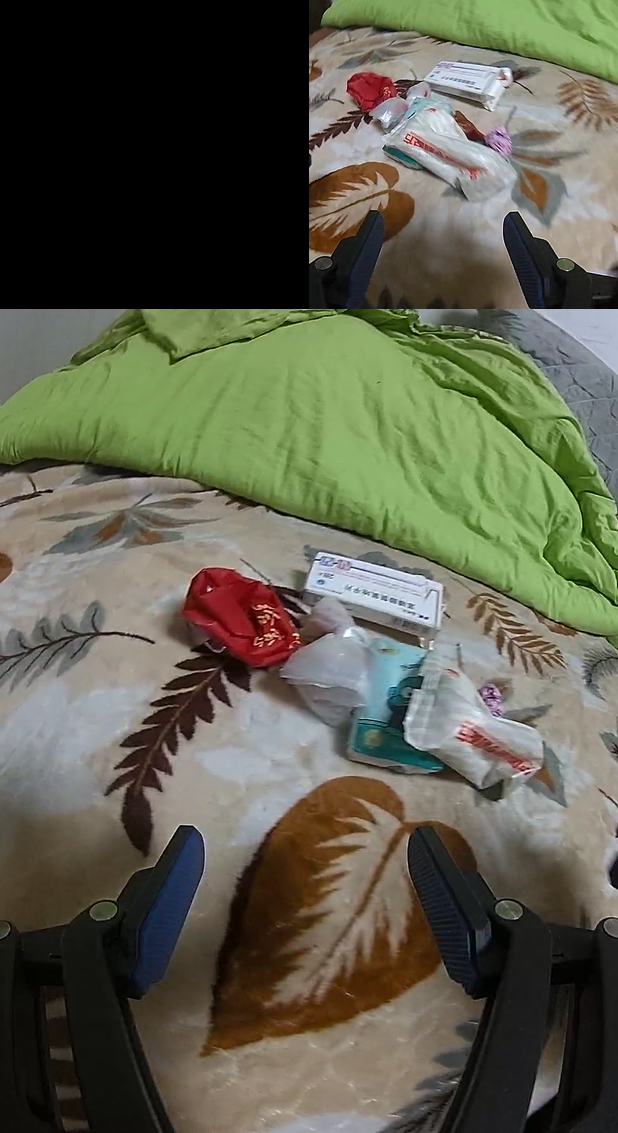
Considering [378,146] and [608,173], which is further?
[378,146]

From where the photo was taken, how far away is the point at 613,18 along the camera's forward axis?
40.2 cm

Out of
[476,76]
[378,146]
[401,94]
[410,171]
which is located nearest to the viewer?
[410,171]

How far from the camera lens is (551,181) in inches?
9.49

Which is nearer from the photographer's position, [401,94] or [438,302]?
[438,302]

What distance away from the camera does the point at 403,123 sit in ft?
0.779

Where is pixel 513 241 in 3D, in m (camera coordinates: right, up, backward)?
(0.023, -0.039, -0.104)

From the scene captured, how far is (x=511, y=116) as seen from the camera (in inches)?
12.25

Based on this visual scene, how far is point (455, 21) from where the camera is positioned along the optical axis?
0.472 meters

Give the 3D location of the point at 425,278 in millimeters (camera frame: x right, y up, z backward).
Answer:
(-28, -97, -173)

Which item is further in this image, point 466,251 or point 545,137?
point 545,137

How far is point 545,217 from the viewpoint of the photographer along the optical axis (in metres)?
0.213

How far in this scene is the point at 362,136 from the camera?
0.968 ft

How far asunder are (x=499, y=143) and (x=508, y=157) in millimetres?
22

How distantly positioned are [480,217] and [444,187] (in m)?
0.048

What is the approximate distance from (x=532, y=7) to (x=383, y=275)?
21.42 inches

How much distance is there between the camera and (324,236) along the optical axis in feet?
0.637

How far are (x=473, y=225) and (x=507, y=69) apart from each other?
0.780 ft

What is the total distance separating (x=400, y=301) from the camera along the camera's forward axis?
15.8 centimetres

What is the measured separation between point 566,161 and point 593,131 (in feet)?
0.234

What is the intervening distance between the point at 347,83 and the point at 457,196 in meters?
0.220

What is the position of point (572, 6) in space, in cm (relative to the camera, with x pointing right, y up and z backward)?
(23.8, 31.1, -41.4)

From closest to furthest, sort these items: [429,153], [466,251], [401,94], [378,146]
[466,251] < [429,153] < [378,146] < [401,94]
